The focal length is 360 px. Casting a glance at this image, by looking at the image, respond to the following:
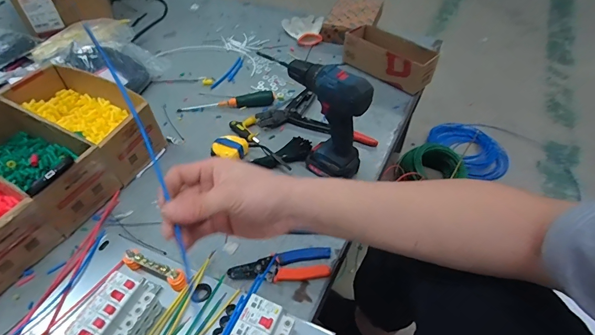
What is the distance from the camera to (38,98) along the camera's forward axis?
76.4 centimetres

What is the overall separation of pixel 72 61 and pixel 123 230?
495mm

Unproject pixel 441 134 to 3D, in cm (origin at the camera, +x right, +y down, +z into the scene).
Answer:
(58.0, -13.6, 147.0)

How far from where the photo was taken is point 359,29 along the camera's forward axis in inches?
40.03

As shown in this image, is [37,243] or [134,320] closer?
[134,320]

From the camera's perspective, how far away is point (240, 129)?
79.6 centimetres

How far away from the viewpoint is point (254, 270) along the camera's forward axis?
563 millimetres

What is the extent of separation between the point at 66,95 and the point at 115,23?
14.55 inches

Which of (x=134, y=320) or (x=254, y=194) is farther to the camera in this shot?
(x=134, y=320)

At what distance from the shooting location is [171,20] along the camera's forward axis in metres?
1.217

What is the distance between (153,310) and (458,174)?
1096 millimetres

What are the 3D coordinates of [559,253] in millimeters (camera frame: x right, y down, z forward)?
(242, 80, 342)

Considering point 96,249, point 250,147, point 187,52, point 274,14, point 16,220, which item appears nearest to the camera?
point 16,220

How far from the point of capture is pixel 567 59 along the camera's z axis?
222.6cm

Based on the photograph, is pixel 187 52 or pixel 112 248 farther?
pixel 187 52

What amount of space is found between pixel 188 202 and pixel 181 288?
0.893 feet

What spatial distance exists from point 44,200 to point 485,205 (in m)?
0.615

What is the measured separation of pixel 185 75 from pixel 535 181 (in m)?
1.311

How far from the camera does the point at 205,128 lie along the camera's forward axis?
81.4 centimetres

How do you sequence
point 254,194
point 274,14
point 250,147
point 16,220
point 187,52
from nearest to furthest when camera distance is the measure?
point 254,194 < point 16,220 < point 250,147 < point 187,52 < point 274,14

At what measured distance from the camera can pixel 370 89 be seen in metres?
0.560

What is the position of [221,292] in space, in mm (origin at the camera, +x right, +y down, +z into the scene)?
(-114, 186, 535)

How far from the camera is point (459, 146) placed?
1.405 meters
